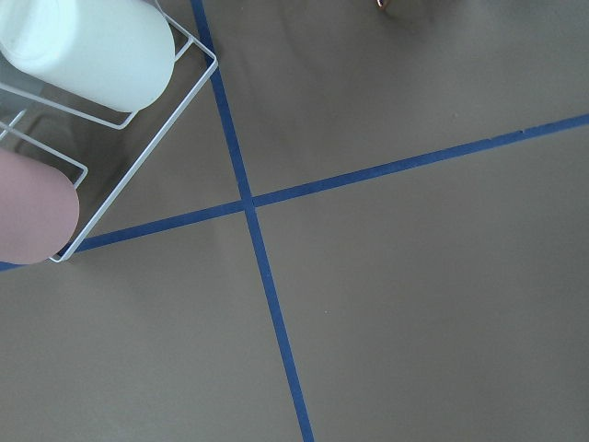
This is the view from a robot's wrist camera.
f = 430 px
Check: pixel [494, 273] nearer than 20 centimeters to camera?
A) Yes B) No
B
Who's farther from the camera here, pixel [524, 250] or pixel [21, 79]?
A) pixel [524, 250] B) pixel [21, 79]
A
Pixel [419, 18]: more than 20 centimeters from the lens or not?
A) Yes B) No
A
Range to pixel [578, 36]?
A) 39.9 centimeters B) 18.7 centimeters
A
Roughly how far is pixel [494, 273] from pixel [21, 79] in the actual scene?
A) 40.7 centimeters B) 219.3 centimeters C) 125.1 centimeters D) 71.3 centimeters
A
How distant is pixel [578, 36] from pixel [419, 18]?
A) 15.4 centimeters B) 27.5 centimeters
A
